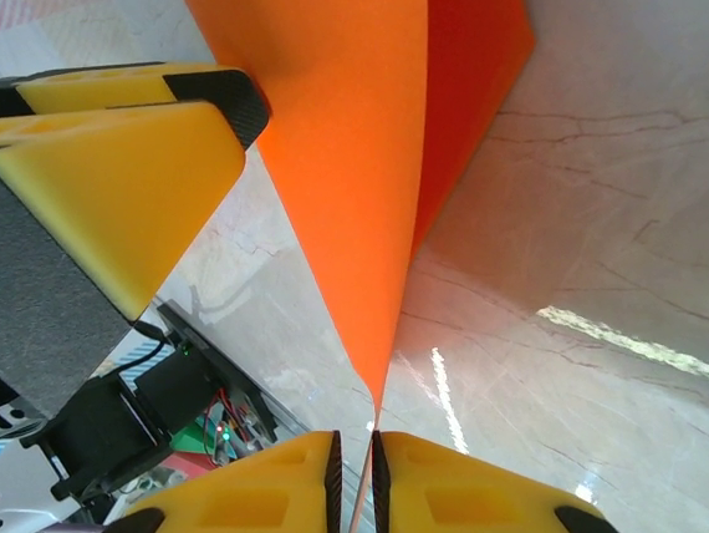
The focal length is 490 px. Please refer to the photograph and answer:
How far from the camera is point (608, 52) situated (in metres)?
0.062

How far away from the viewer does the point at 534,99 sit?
0.073 m

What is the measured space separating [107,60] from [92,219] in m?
0.172

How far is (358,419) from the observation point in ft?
0.734

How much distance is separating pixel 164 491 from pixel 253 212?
0.126 metres

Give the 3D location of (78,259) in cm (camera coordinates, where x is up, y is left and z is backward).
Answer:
(0.1, 4.6, -8.1)

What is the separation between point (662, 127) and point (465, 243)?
45 millimetres

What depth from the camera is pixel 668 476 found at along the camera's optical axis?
0.095 metres

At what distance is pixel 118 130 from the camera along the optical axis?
0.081 metres

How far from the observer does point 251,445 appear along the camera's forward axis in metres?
0.457

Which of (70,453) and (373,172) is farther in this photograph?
(70,453)

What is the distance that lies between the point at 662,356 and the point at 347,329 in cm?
10.7

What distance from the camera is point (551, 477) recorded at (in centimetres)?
12.8

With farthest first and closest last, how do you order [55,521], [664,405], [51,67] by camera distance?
[55,521] > [51,67] > [664,405]

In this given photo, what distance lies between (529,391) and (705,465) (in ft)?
0.117

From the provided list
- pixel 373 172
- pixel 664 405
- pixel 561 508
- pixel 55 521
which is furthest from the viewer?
pixel 55 521

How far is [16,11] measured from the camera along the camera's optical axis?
292mm

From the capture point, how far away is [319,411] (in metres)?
0.272

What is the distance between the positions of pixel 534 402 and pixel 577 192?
59 mm

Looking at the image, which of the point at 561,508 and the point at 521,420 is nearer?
the point at 561,508

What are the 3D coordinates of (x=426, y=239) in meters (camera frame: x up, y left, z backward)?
(0.006, -0.016, -0.112)

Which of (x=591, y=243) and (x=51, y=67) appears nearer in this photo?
(x=591, y=243)

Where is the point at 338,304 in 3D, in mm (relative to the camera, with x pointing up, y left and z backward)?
(-13, 5, -167)
